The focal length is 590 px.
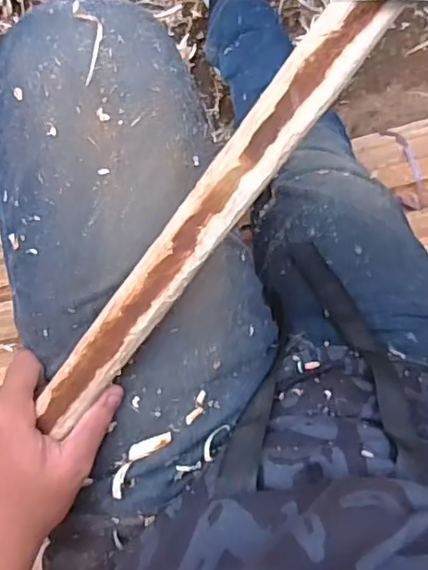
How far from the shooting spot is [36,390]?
1.254 ft

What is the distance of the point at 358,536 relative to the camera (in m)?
0.305

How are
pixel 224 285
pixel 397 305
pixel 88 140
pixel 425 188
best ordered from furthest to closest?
pixel 425 188 → pixel 397 305 → pixel 224 285 → pixel 88 140

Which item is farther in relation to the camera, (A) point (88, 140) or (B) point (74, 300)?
(B) point (74, 300)

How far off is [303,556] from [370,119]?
2.610 feet

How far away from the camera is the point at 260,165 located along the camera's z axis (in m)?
0.287

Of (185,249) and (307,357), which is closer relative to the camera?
(185,249)

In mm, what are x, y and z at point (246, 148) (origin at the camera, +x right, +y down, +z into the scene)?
(16, -68, 285)

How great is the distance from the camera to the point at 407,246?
552mm

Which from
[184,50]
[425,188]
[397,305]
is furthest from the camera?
[184,50]

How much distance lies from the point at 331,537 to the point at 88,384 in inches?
6.07

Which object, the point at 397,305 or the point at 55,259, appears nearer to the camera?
the point at 55,259

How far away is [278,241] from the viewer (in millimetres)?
599

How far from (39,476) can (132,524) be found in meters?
0.072

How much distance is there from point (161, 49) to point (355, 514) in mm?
264

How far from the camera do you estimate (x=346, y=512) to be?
0.313m

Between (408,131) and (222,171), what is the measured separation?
64.2 centimetres

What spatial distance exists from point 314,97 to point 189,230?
0.092m

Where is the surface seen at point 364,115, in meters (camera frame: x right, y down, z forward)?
(0.249, -0.283, 0.961)

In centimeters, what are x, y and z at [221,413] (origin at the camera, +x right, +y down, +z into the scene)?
(0.4, 8.1, 39.9)

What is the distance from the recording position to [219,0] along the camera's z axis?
89.3 centimetres

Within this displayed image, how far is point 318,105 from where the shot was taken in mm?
270

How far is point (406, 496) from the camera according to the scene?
335mm
